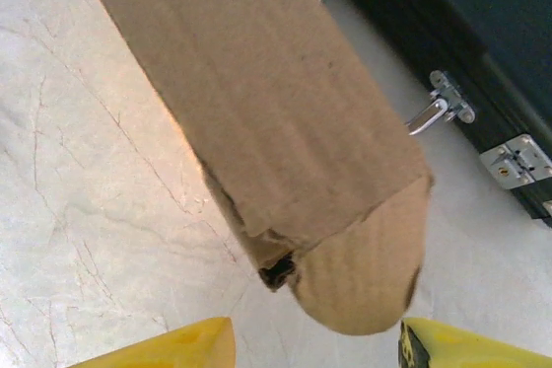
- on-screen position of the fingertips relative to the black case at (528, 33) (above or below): Below
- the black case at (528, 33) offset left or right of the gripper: Right by 11 cm
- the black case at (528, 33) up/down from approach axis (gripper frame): Up by 6 cm
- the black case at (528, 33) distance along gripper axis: 14 cm
